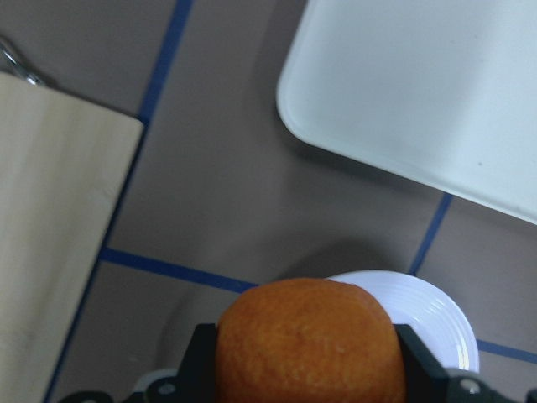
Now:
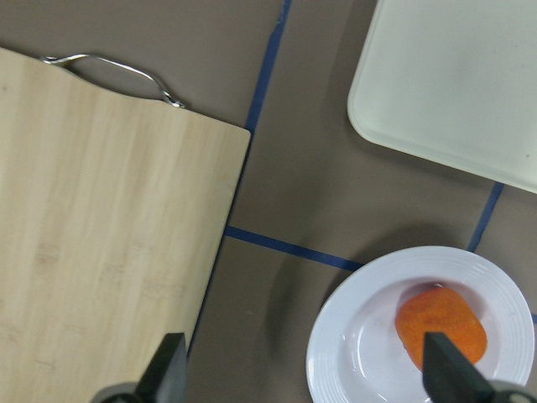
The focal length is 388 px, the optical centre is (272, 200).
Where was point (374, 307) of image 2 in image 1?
hidden
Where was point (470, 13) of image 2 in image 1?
out of view
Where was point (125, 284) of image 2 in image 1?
out of view
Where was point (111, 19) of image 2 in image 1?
out of view
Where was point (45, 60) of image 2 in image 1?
out of view
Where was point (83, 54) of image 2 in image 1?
out of view
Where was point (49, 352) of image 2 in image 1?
out of view
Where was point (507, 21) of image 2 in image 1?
out of view
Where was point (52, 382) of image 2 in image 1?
out of view
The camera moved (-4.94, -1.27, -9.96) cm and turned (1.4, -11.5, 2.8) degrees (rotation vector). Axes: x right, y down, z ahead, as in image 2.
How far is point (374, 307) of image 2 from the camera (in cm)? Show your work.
In image 1: hidden, so can't triangulate
Depth ≈ 37.9 cm
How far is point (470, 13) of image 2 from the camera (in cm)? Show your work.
In image 1: out of view, so can't triangulate
Depth ≈ 34.3 cm
